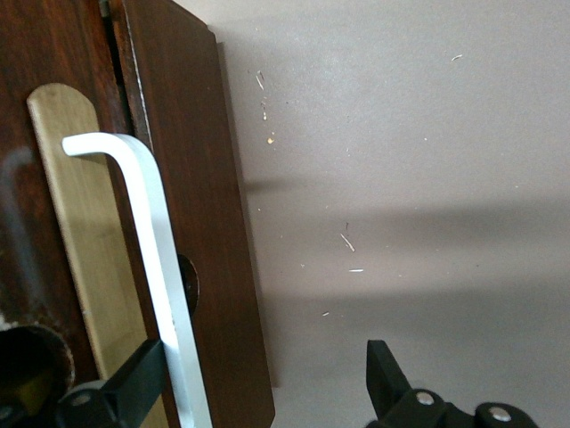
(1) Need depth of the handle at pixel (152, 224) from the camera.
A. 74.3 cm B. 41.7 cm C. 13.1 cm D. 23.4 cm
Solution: C.
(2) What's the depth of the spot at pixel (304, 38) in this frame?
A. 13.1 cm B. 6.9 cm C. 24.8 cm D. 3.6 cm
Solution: C.
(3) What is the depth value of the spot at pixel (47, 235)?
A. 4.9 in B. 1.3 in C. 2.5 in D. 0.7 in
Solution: A.
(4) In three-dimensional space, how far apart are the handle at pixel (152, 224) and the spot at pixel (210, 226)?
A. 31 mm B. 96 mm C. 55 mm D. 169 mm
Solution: B.
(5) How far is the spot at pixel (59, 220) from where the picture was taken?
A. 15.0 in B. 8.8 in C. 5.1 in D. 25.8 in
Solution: C.
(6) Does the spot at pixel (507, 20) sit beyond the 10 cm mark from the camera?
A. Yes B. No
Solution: A.
